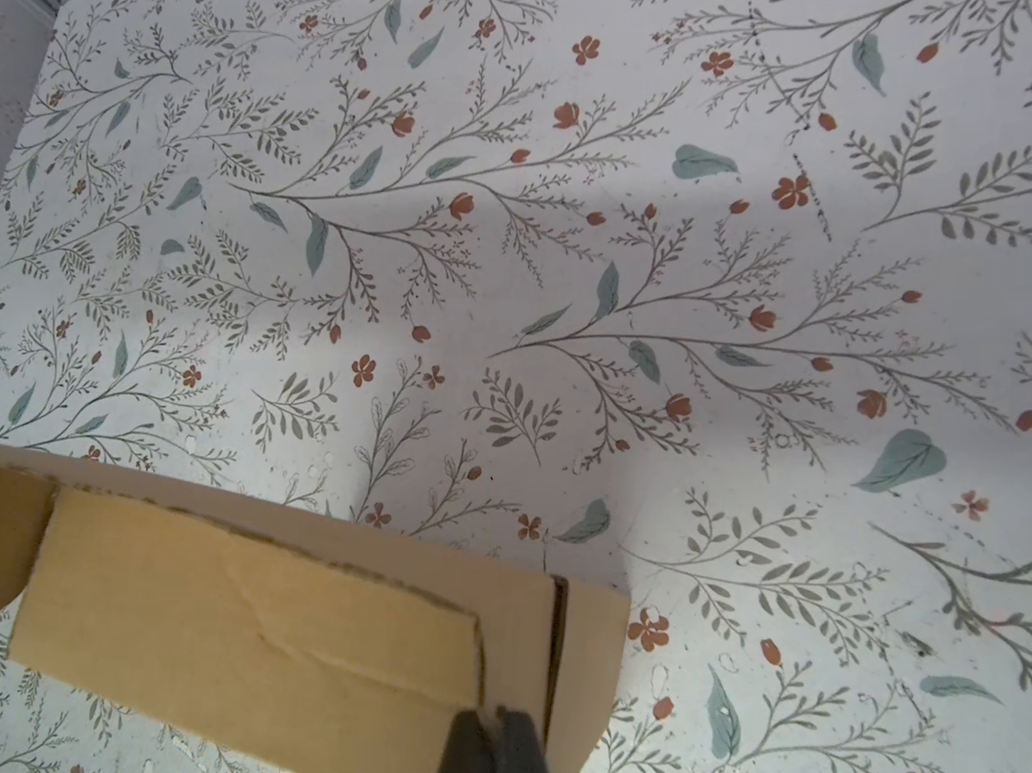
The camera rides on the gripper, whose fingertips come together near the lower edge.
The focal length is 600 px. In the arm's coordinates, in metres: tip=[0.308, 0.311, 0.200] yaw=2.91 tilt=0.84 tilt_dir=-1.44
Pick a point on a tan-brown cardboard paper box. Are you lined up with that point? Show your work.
Tan-brown cardboard paper box: pixel (212, 615)
Going straight down, the gripper lands at: (655, 664)
Error right in the picture ≈ -0.077 m
Error up in the picture ≈ 0.019 m
Picture right, in the arm's axes = (cos(yaw), sin(yaw)) = (cos(2.91), sin(2.91)) = (-0.973, 0.230)
Picture up, in the arm's axes = (-sin(yaw), cos(yaw)) = (-0.230, -0.973)
Move = error right · picture right + error up · picture up = -0.077 · (-0.973, 0.230) + 0.019 · (-0.230, -0.973) = (0.071, -0.036) m
Target = tip + move = (0.308, 0.311) + (0.071, -0.036) = (0.379, 0.275) m
Length of the move = √(0.071² + (-0.036)²) = 0.080 m
Lined up (within 0.02 m)? 0.080 ≥ 0.02, so no
